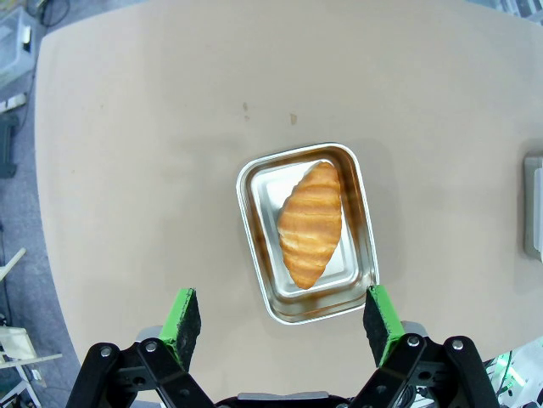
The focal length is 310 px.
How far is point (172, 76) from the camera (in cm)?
33.9
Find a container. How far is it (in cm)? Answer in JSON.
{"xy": [268, 178], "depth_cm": 35.5}
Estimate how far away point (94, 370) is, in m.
0.077
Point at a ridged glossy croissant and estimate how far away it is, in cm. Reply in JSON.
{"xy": [310, 218], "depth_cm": 32.0}
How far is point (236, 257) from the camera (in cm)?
36.8
